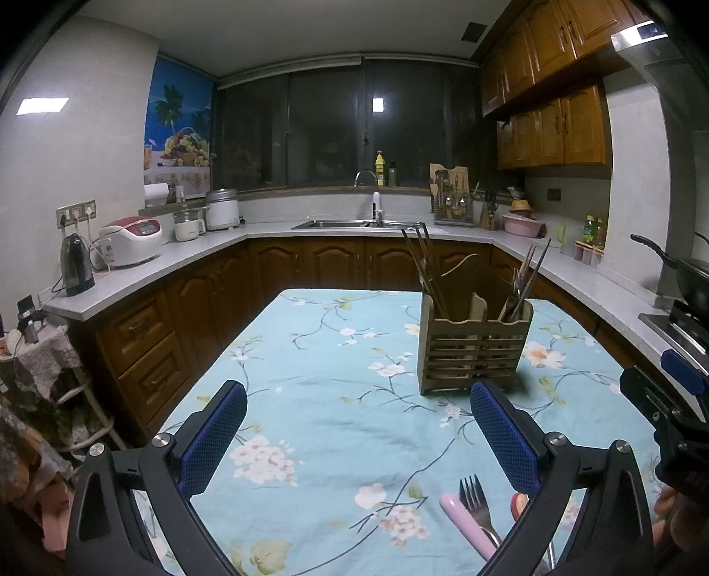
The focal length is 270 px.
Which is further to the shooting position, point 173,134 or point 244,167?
point 244,167

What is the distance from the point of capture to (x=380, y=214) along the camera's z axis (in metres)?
1.793

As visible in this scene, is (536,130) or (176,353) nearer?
(176,353)

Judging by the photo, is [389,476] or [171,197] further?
[171,197]

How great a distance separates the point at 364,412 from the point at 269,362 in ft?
0.624

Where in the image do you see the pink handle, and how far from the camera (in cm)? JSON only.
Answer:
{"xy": [465, 524], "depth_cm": 17.7}

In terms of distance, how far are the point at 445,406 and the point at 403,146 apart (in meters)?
2.005

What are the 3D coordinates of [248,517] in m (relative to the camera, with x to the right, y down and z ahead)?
(-0.104, 0.206, 0.188)

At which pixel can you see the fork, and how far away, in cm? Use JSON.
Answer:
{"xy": [475, 499], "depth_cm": 20.2}

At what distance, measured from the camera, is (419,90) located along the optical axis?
1.633m

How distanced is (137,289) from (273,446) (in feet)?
2.714

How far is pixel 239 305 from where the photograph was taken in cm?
148.2

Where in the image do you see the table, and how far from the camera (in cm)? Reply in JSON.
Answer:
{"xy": [309, 353], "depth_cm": 46.1}

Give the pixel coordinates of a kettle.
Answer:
[78, 266]

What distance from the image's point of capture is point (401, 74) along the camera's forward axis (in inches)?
62.67

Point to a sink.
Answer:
(354, 224)

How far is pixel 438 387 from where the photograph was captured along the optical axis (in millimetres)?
362

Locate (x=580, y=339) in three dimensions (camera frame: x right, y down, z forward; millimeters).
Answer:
(501, 83, 461)

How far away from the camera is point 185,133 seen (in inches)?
58.68

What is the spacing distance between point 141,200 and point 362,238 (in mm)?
1340

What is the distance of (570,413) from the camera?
0.284 m

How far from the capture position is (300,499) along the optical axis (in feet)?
0.707
